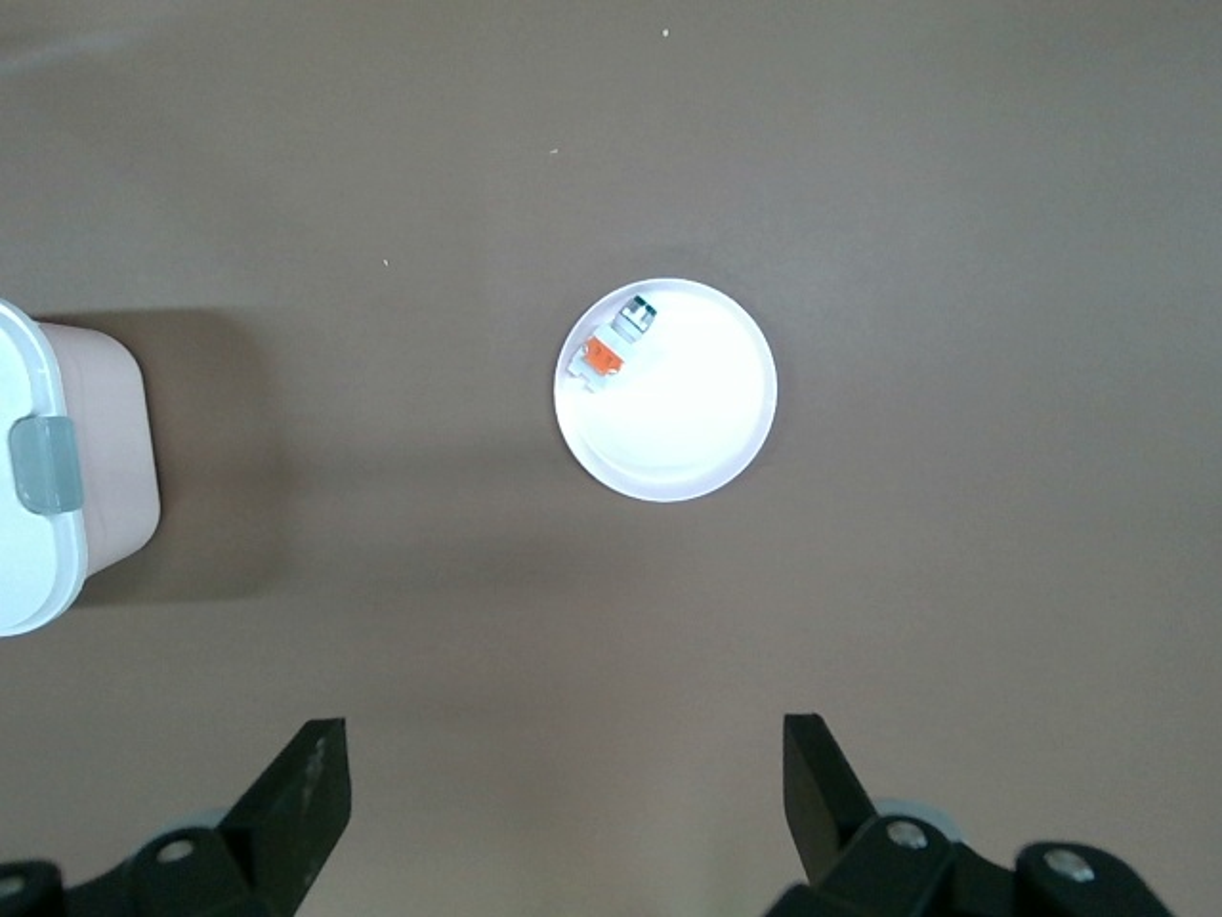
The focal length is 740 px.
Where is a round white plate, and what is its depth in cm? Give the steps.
Position in the image: (673, 428)
Edge pixels: (554, 390), (776, 390)
Size in pixels = 776 - 554 = 222 px
True size ≈ 18.5 cm
Depth = focal length * true size / size in pixels = 740 * 18.5 / 222 = 61.7 cm
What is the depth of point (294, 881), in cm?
12.5
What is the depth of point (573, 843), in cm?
69.0
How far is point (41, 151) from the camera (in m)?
0.610
